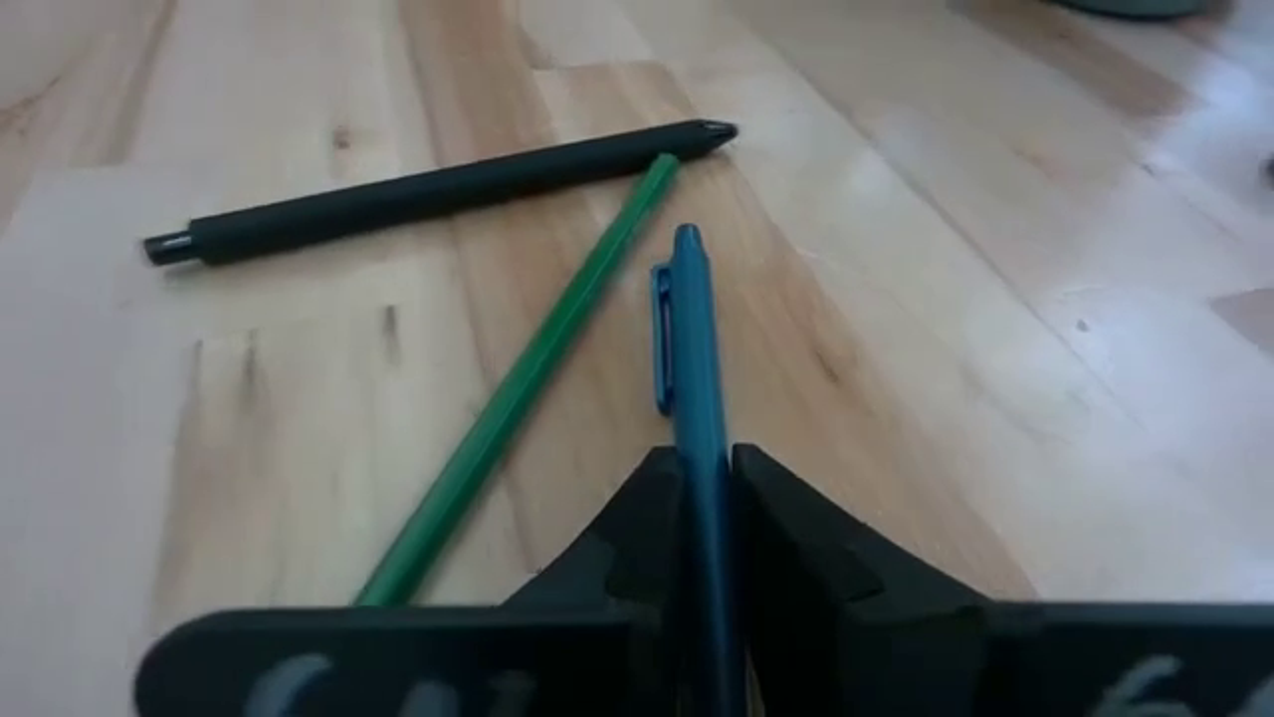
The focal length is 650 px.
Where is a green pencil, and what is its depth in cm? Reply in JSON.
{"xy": [409, 558], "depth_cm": 9.2}
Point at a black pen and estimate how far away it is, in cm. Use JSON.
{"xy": [241, 236], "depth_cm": 12.8}
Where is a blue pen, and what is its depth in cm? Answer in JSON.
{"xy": [687, 367], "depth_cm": 11.1}
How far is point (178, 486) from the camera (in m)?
0.100
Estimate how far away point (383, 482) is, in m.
0.103
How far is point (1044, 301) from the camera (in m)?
0.141
